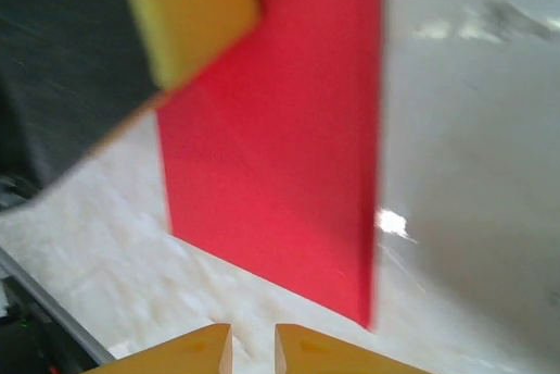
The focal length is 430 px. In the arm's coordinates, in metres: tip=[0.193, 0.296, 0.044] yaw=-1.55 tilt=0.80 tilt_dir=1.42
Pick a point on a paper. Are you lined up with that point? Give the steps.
Paper: at (284, 134)
Spot straight below the gripper: (346, 281)
Offset right in the picture ≈ -0.022 m
Offset up in the picture ≈ 0.038 m
Picture right, in the arm's axes = (cos(yaw), sin(yaw)) = (cos(-1.55), sin(-1.55)) = (0.021, -1.000)
Picture up, in the arm's axes = (-sin(yaw), cos(yaw)) = (1.000, 0.021)
Move = offset right × picture right + offset up × picture up = -0.022 × (0.021, -1.000) + 0.038 × (1.000, 0.021) = (0.038, 0.023) m
New position = tip + move = (0.193, 0.296) + (0.038, 0.023) = (0.231, 0.319) m
Distance to move = √(0.038² + 0.023²) = 0.044 m
Lined up (within 0.02 m)? 0.044 ≥ 0.02, so no
